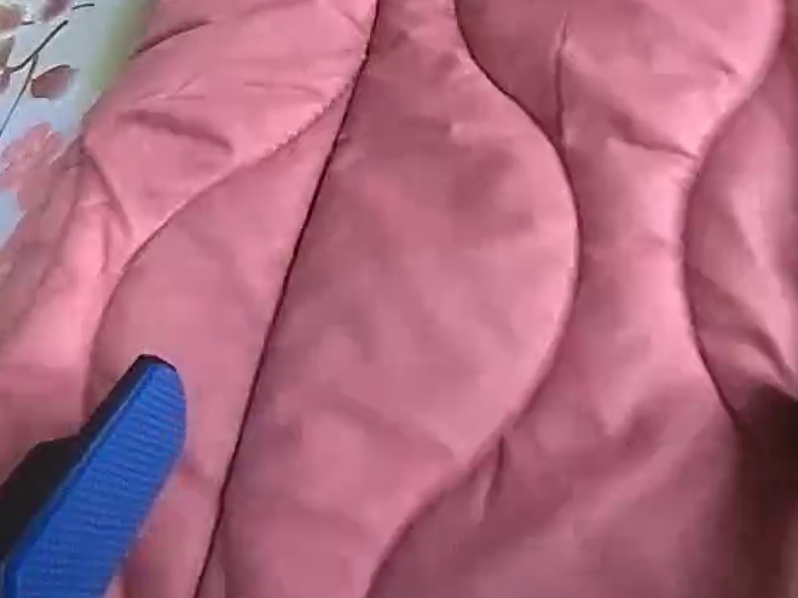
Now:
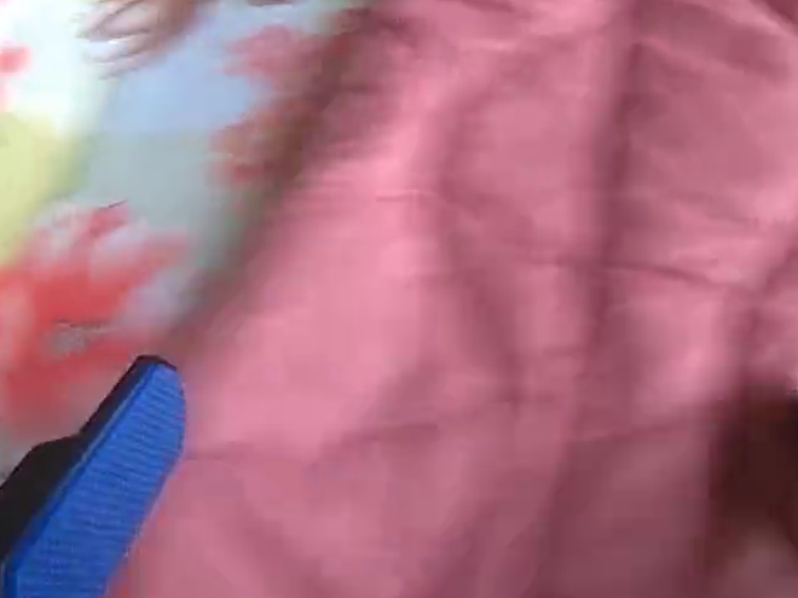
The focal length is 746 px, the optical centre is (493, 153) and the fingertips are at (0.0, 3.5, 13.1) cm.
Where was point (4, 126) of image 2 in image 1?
out of view
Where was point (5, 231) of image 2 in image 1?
out of view
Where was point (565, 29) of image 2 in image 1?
[263, 151]
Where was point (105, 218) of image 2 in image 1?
out of view
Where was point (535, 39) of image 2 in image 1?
[229, 167]
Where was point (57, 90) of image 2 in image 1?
out of view
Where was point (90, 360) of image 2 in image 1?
out of view
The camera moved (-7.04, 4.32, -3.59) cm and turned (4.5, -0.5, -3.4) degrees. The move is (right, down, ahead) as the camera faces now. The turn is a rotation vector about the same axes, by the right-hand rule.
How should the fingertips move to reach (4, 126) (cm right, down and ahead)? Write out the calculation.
Same point in image 1: out of view, so can't triangulate
Depth ≈ 20.5 cm
Right of the camera ≈ -15.9 cm
Down from the camera ≈ -0.9 cm
Offset = (right, down, depth) − fingertips = (-15.9, -0.9, 20.5) − (0.0, 3.5, 13.1) = (-15.9, -4.4, 7.4) cm
Between the fingers? no
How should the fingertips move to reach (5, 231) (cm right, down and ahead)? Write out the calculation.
Same point in image 1: out of view, so can't triangulate
Depth ≈ 18.3 cm
Right of the camera ≈ -14.2 cm
Down from the camera ≈ 2.3 cm
Offset = (right, down, depth) − fingertips = (-14.2, 2.3, 18.3) − (0.0, 3.5, 13.1) = (-14.2, -1.2, 5.2) cm
Between the fingers? no
